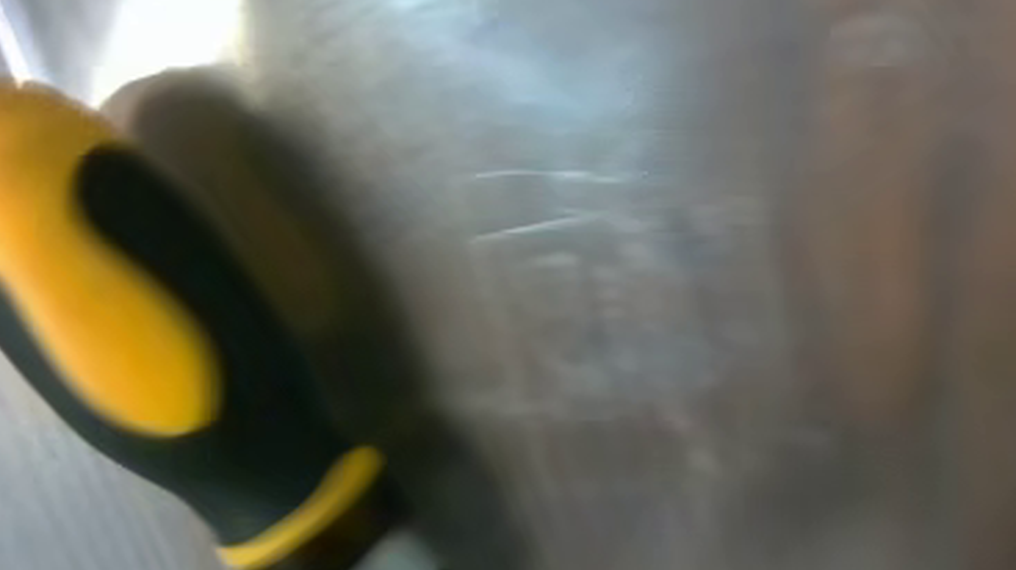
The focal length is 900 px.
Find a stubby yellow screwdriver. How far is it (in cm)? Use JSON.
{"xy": [89, 267], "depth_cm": 10.2}
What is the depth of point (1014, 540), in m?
0.136
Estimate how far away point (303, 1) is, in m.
0.124
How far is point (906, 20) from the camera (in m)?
0.115
